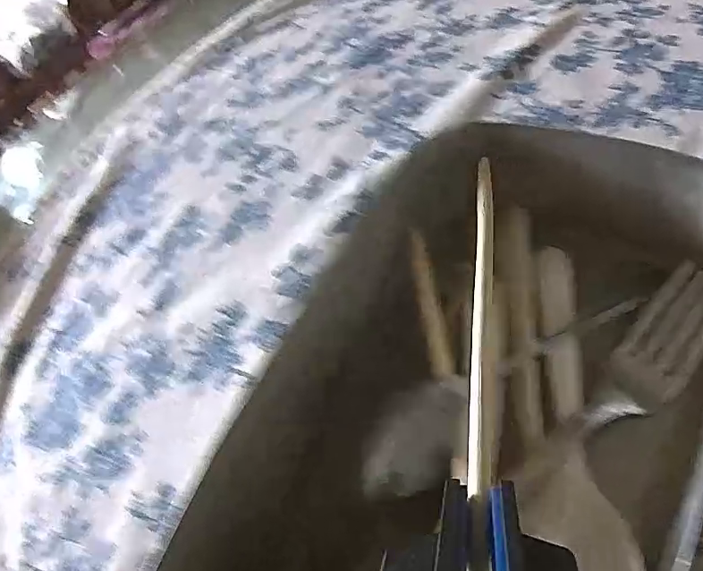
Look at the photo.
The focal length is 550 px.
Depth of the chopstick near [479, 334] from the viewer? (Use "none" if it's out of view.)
150mm

